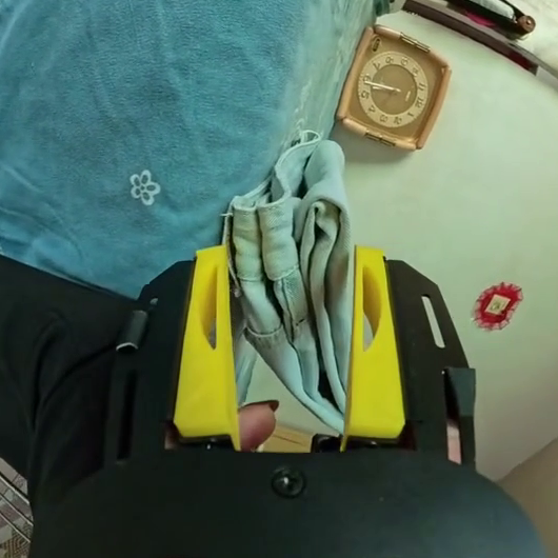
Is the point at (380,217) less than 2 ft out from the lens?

No

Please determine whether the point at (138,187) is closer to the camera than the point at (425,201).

Yes

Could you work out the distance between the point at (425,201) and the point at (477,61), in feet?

2.6 ft

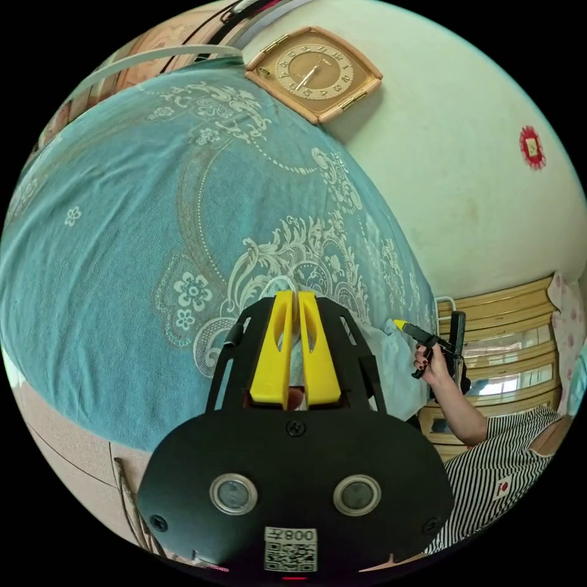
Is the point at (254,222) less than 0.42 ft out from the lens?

No

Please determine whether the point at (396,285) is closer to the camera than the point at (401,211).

Yes

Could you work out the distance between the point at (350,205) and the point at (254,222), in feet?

1.4 ft

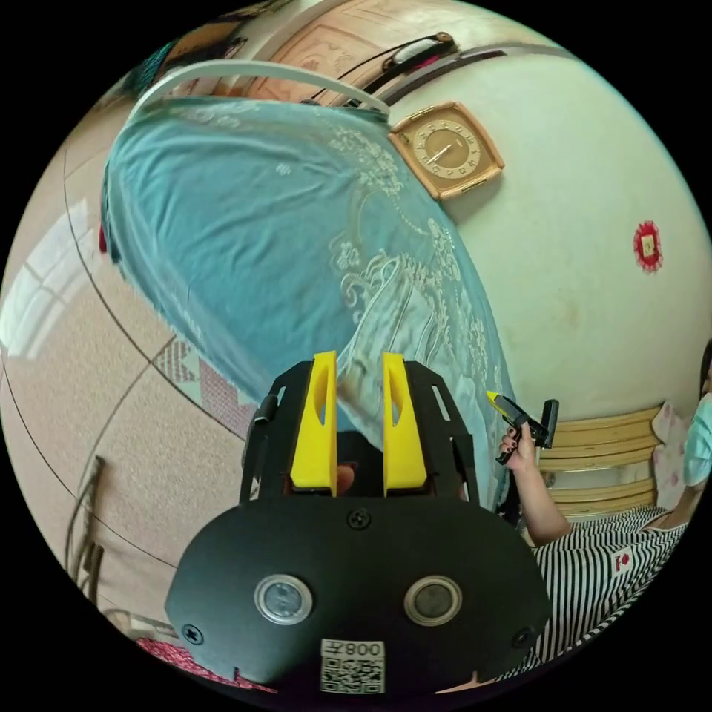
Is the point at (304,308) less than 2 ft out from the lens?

Yes

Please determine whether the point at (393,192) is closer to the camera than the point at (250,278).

No

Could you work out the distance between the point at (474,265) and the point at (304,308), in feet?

4.2 ft

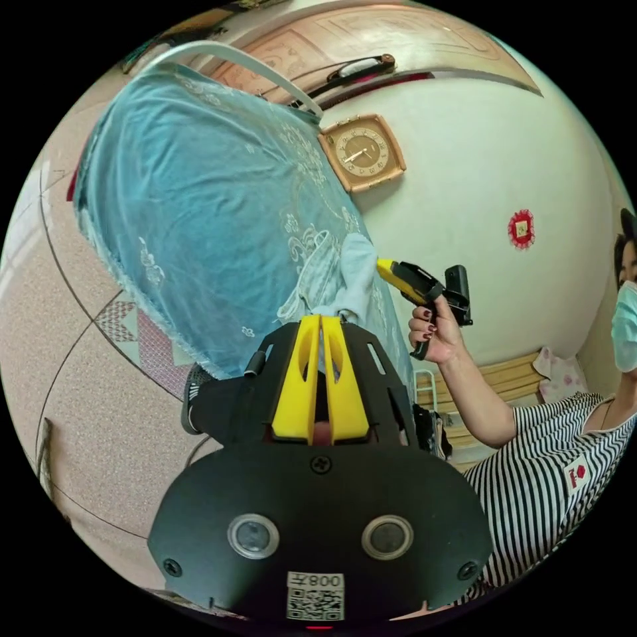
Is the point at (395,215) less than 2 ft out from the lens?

No

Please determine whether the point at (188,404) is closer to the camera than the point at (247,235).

No

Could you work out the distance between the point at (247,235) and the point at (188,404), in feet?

2.5 ft

